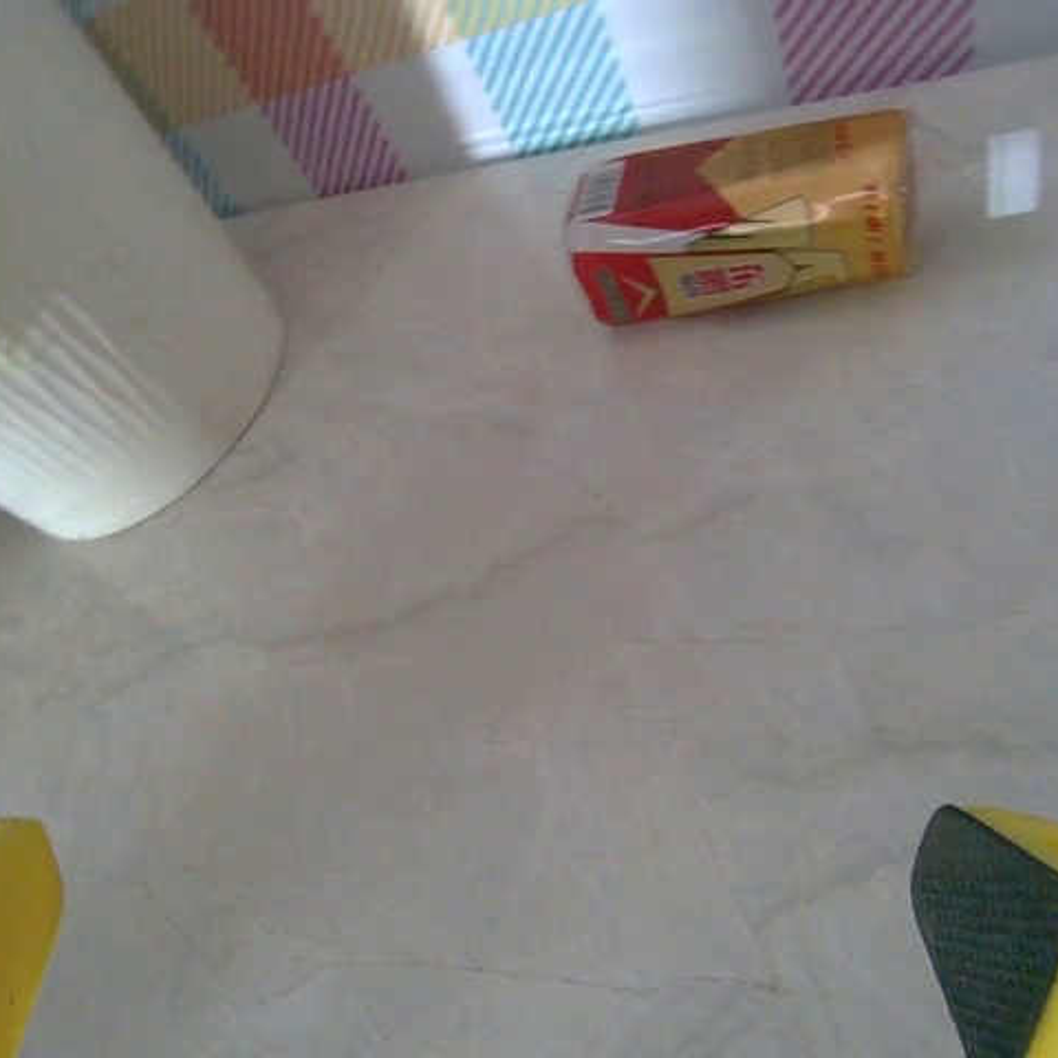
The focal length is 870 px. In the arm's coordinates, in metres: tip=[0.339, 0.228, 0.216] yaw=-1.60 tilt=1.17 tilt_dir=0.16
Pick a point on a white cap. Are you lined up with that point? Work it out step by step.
White cap: pixel (1015, 153)
Going straight down, the gripper lands: below the image
Gap right in the image ≈ 0.152 m
Gap up in the image ≈ 0.275 m
Image right, in the arm's axes = (cos(yaw), sin(yaw)) = (cos(-1.60), sin(-1.60)) = (-0.029, -1.000)
Image up, in the arm's axes = (-sin(yaw), cos(yaw)) = (1.000, -0.029)
Move = gap right × image right + gap up × image up = 0.152 × (-0.029, -1.000) + 0.275 × (1.000, -0.029) = (0.271, -0.160) m
Target = tip + move = (0.339, 0.228) + (0.271, -0.160) = (0.610, 0.068) m
Distance to move = √(0.271² + (-0.160)²) = 0.315 m
Lined up (within 0.02 m)? 0.315 ≥ 0.02, so no
